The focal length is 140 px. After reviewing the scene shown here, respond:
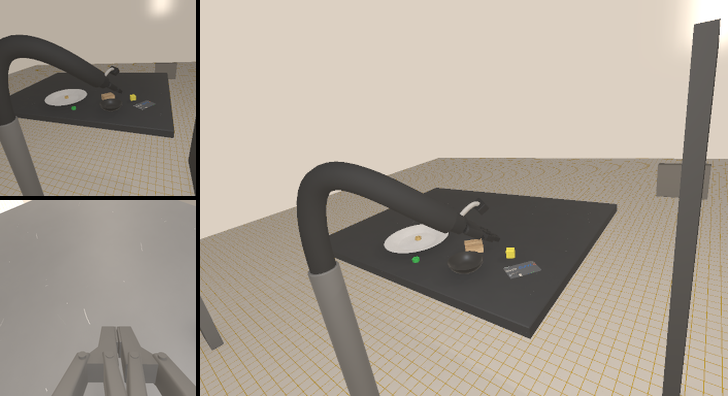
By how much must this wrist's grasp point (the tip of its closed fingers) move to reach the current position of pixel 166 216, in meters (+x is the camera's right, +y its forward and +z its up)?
(0.098, 0.115, 0.163)

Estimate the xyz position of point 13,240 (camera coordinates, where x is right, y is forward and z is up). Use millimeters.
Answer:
(-165, 272, 112)

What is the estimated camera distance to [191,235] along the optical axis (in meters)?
0.191

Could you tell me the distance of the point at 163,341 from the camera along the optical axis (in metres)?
0.122

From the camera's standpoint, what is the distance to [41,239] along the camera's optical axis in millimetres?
257

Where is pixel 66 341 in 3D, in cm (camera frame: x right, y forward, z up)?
(-3.1, 13.9, -4.3)

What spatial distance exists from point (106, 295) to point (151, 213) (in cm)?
18.4

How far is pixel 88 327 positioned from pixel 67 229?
7.99 inches

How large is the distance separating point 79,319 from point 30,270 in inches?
4.79

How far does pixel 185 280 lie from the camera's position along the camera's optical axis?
0.500ft

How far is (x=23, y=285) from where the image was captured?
0.640ft

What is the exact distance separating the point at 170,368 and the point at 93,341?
78mm

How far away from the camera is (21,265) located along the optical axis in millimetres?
223

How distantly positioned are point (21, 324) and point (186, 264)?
206 millimetres

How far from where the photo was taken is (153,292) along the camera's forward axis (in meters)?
0.152

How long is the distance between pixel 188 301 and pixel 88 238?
17.7 centimetres

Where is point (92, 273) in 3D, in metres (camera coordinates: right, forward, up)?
(-0.007, 0.184, 0.033)

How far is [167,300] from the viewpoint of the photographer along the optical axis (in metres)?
0.143

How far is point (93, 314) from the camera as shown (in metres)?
0.150
